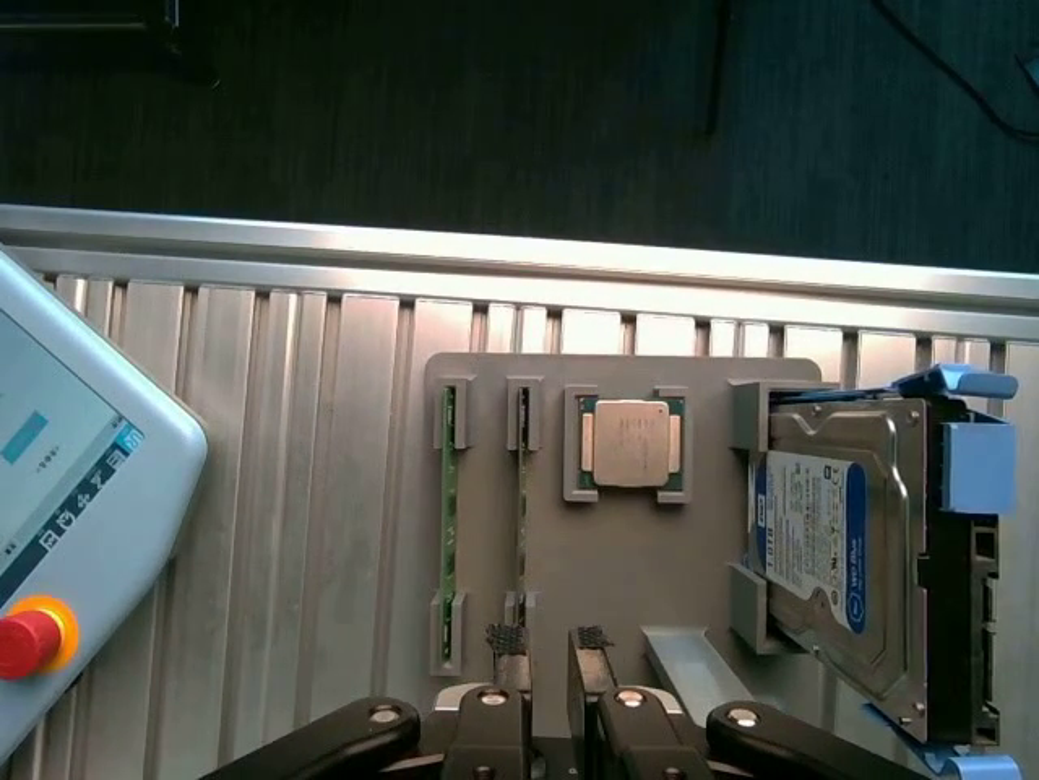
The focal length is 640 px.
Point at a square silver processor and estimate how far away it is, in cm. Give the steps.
Pixel: (633, 429)
Edges: (631, 400), (631, 486)
Span in the image = 486 − 400 = 86 px
Physical span ≈ 4.3 cm
Depth = focal length × physical span / span in the image = 640 × 4.3 / 86 = 32.0 cm
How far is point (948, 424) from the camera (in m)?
0.181
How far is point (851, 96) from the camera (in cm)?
122.9
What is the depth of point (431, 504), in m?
0.340
